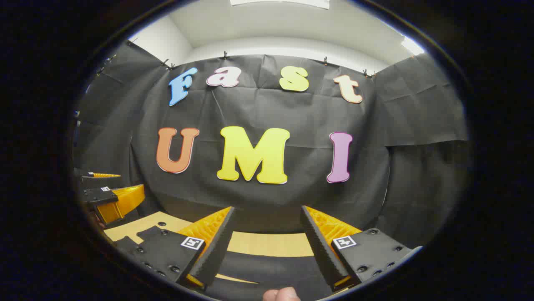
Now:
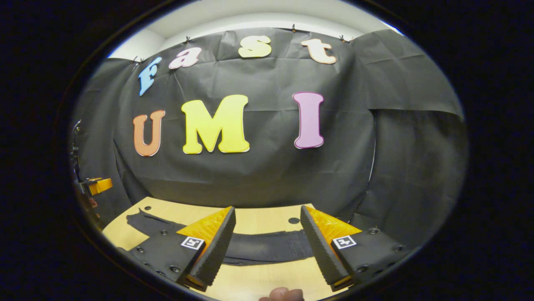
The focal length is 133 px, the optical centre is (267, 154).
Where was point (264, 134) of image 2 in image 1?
[301, 169]
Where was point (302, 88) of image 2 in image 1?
[335, 127]
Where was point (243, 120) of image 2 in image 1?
[283, 154]
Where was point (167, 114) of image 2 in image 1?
[201, 133]
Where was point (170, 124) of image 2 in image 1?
[204, 145]
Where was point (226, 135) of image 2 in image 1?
[266, 167]
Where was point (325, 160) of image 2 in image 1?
[347, 192]
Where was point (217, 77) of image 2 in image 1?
[260, 107]
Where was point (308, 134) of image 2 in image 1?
[338, 170]
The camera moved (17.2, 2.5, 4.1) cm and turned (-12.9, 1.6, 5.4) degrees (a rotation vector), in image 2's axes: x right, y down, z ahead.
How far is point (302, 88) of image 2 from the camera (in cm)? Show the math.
Match in image 1: (335, 127)
Lens distortion: too large to triangulate
Estimated depth ≈ 60.0 cm
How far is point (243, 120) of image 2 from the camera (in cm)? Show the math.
Match in image 1: (283, 154)
Lens distortion: too large to triangulate
Estimated depth ≈ 60.1 cm
